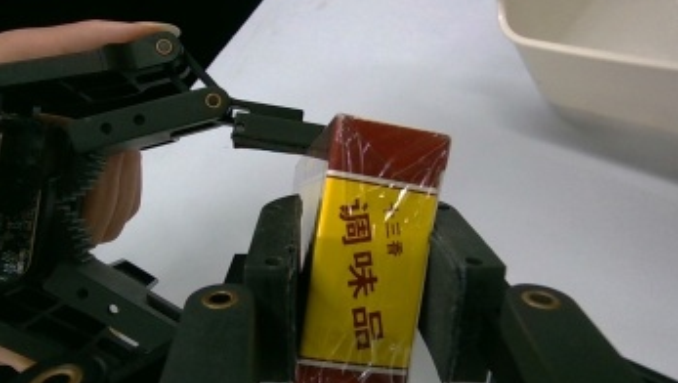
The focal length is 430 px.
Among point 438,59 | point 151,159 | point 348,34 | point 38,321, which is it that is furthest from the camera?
point 151,159

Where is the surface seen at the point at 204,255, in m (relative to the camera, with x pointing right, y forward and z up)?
(-0.097, 0.299, -0.046)

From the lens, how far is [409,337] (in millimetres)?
79

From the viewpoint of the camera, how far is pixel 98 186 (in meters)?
0.15

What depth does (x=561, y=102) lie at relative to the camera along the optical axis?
194 mm

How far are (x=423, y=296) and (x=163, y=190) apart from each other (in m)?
0.35

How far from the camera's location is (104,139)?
12.4 cm

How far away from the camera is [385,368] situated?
0.08 m

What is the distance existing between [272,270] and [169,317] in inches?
3.11

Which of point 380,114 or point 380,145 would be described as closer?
point 380,145

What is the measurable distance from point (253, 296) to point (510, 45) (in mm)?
226

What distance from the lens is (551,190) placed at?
0.608 ft

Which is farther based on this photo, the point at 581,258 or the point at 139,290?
the point at 581,258

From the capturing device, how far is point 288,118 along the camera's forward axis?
0.460ft

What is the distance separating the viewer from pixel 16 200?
0.12 metres

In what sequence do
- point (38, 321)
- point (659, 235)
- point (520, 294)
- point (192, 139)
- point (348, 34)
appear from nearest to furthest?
point (520, 294) < point (38, 321) < point (659, 235) < point (348, 34) < point (192, 139)

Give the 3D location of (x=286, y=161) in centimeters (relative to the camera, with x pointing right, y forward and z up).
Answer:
(-3.8, 30.1, 2.1)

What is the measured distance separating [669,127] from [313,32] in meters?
0.28

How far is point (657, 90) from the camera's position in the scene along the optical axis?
5.69 inches

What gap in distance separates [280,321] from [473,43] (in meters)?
0.23

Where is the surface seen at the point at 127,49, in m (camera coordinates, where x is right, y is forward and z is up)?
(-0.064, 0.125, 0.043)

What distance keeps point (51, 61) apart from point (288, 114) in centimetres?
7.2

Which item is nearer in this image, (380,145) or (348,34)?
(380,145)
